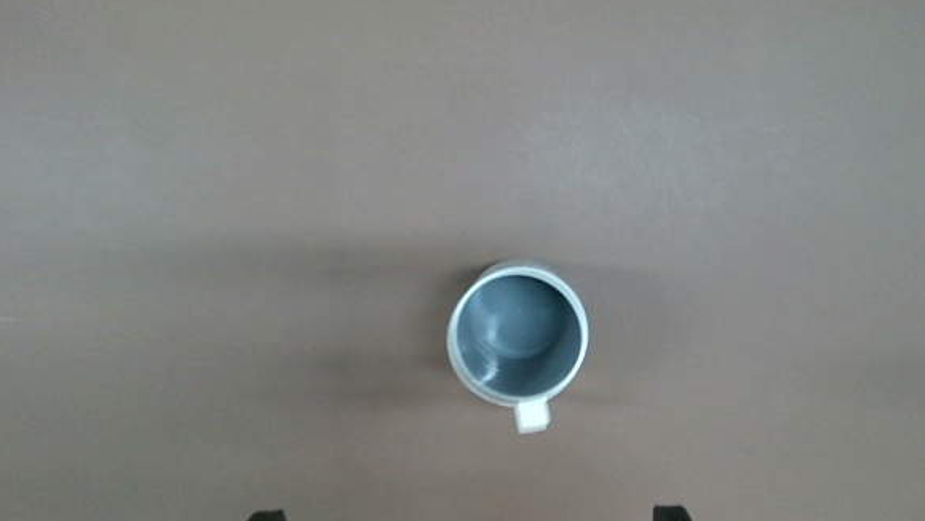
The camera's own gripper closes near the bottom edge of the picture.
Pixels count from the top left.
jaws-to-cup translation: right 1 in / up 0 in / forward 12 in
